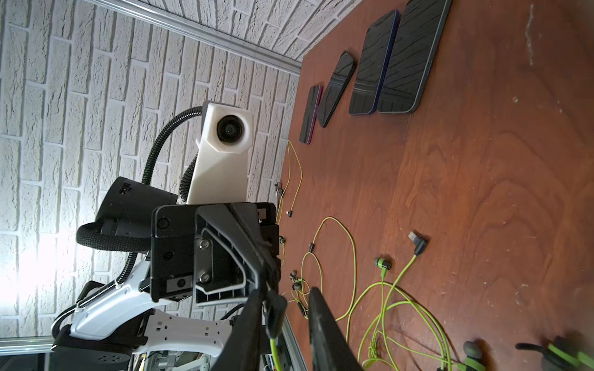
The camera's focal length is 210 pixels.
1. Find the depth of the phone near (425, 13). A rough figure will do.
261 mm.
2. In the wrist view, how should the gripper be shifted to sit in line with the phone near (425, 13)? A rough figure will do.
Right: 172 mm; up: 148 mm.
